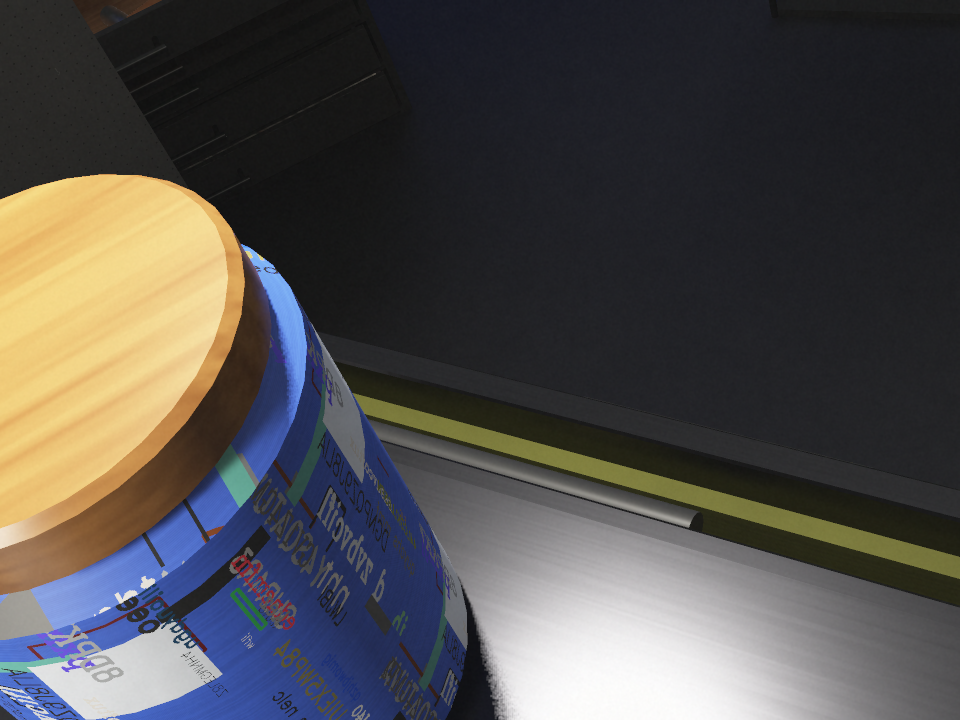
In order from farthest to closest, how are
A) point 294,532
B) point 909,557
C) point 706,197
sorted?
point 706,197
point 909,557
point 294,532

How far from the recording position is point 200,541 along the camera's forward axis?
227 millimetres

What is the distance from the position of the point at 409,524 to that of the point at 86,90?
2.474 feet

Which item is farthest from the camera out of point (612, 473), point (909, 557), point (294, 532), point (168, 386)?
point (612, 473)

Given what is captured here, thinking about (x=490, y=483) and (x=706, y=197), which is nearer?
(x=490, y=483)

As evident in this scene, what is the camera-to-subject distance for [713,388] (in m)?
1.805

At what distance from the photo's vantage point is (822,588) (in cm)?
30.1

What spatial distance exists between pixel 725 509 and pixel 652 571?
212 mm

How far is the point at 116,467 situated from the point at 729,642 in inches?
5.57

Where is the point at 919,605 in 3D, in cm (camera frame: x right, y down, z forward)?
(9.2, 5.2, 30.7)

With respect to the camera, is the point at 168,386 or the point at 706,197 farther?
the point at 706,197

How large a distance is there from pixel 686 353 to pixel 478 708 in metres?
1.569

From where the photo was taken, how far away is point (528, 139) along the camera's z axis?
2194mm

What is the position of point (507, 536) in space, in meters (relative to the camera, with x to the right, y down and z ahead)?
(0.006, 0.040, 0.332)

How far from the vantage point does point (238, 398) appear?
0.751 feet

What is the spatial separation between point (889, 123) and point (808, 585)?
1.805 metres

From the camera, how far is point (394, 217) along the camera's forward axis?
2172mm

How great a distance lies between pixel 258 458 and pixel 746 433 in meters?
1.559

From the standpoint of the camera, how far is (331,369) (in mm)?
261

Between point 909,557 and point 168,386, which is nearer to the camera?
point 168,386

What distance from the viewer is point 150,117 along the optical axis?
7.044 ft

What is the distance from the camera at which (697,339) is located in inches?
73.24

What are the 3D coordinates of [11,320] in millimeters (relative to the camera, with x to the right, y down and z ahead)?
(-78, -7, 242)
